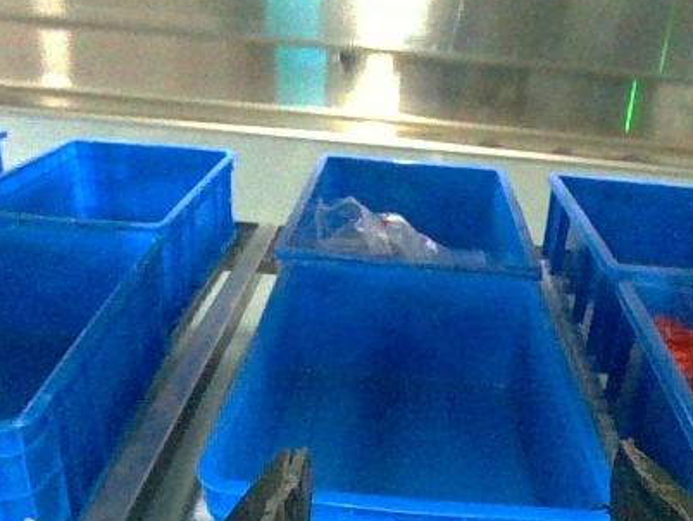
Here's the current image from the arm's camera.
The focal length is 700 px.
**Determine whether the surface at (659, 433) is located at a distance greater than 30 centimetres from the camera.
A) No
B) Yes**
B) Yes

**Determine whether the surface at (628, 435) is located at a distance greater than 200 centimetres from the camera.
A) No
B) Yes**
A) No

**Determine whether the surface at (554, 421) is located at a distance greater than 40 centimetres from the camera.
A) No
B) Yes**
B) Yes

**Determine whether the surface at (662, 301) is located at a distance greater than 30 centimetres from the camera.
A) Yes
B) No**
A) Yes

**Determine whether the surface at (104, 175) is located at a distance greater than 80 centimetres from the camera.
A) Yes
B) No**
A) Yes

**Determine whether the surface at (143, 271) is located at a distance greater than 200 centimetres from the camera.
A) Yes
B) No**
B) No

